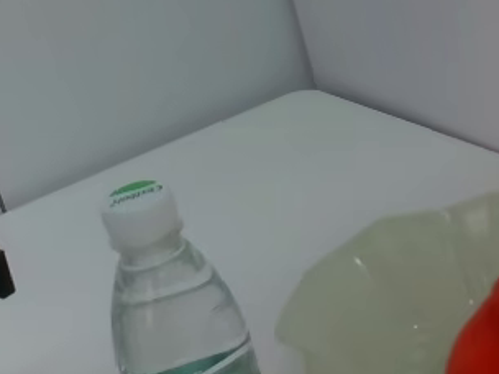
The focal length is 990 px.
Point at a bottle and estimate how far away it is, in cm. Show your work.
Pixel: (186, 340)
Edges: (111, 334), (235, 300)
Span in the image = √((235 − 111)² + (334 − 300)²) = 129 px
Actual span ≈ 5.6 cm
Depth = focal length × actual span ÷ span in the image = 990 × 5.6 ÷ 129 = 43.0 cm
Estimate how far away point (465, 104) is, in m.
0.783
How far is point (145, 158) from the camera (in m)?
0.956
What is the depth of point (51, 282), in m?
0.763
